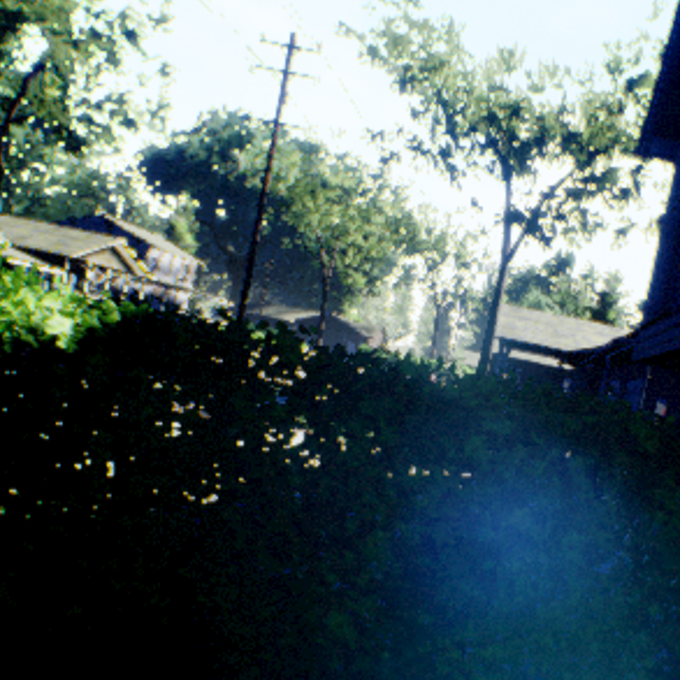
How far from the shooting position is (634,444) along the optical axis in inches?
161

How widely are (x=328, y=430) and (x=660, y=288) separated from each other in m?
7.36

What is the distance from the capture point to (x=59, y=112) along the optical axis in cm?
4132

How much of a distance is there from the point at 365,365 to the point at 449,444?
4.28 feet

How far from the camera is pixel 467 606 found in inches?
170

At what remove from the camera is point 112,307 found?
5.05 m

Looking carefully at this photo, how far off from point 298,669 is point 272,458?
1.63m

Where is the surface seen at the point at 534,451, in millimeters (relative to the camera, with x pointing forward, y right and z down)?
(4183, 1148, 666)

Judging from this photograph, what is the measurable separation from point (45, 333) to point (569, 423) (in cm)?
333

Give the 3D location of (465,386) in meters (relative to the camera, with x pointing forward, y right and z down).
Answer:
(4.77, 0.83, 0.32)

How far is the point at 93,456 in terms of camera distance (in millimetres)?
4914

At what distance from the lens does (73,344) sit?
4934 millimetres

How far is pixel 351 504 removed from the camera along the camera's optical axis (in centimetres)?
454

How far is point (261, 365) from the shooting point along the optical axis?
15.4ft

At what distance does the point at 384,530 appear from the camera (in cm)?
449

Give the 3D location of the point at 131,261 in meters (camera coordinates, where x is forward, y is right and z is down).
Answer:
(64.30, -15.57, -5.63)
